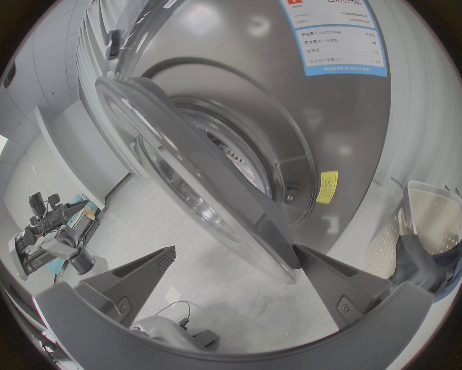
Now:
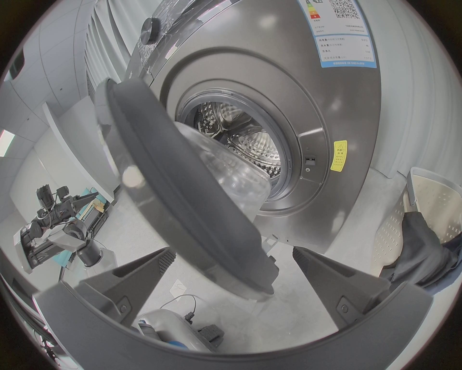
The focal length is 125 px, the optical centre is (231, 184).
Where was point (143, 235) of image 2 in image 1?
[134, 243]
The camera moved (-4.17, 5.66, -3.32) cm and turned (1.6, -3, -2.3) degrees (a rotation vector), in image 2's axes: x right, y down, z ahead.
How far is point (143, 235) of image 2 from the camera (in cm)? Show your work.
Match in image 1: (134, 243)
Lens distortion: too large to triangulate
Depth by eye ≈ 96.8 cm
